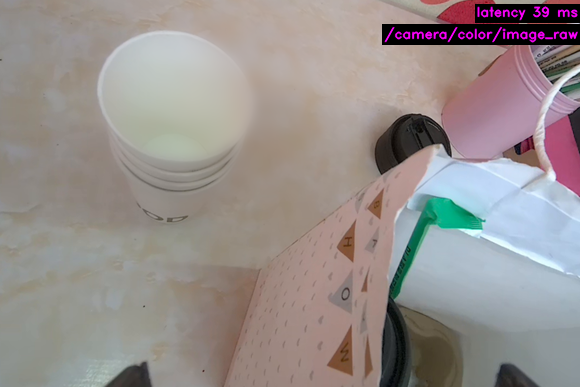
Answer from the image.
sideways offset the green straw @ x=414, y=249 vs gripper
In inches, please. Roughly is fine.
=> Centering the tool tip on the green straw @ x=414, y=249 calls for a sideways translation of 2 inches right.
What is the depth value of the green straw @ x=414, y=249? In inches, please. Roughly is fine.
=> In camera coordinates, the green straw @ x=414, y=249 has a depth of 7 inches.
